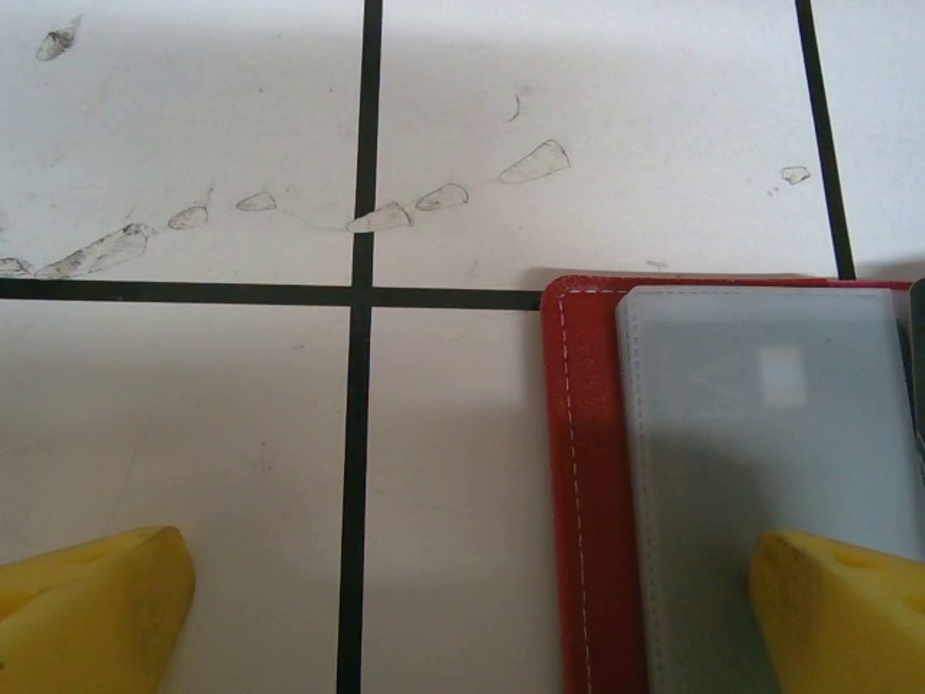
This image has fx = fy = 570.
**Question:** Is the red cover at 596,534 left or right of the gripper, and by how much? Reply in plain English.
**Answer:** In the left-right direction, the red cover at 596,534 is displaced from the claw by 0.02 meters to the right.

